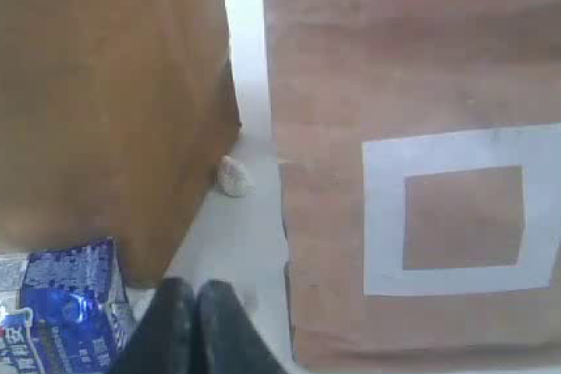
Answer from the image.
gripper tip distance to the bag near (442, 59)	5 in
